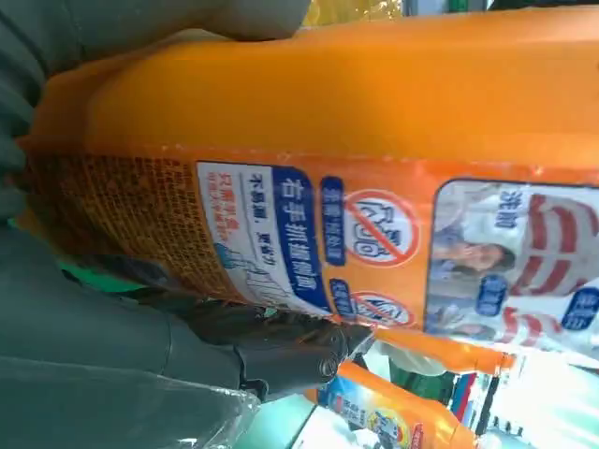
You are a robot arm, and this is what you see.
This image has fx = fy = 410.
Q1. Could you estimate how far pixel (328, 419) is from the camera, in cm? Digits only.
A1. 88.9

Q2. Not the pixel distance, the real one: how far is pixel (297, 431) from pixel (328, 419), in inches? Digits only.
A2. 6.5

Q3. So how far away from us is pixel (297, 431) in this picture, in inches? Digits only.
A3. 29.4

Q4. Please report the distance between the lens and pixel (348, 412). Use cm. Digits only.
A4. 63.7

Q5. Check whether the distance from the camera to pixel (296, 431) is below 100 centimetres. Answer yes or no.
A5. yes

